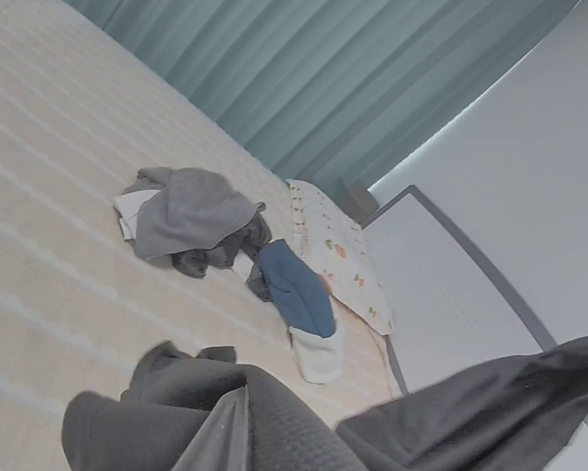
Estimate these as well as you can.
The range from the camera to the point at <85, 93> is 0.532 metres.
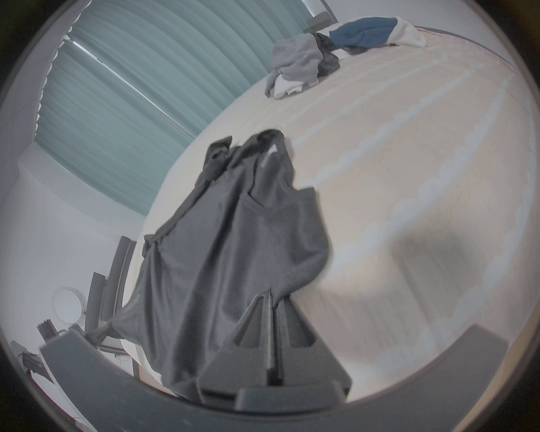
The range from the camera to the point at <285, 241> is 0.119 metres.
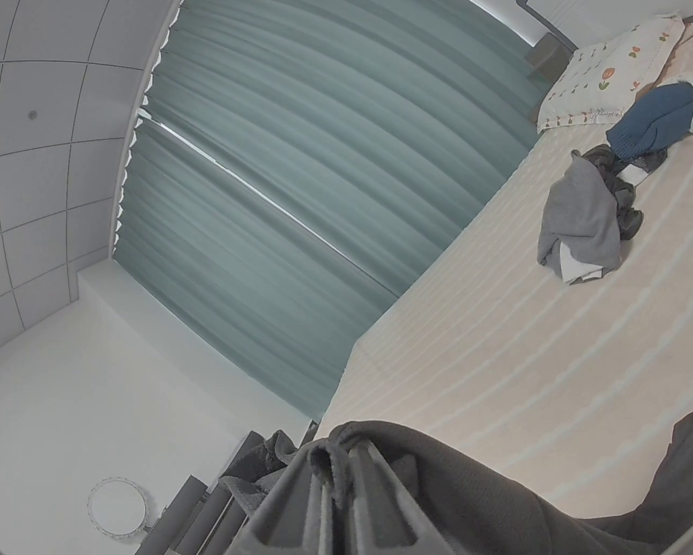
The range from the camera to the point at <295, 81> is 1.485 metres.
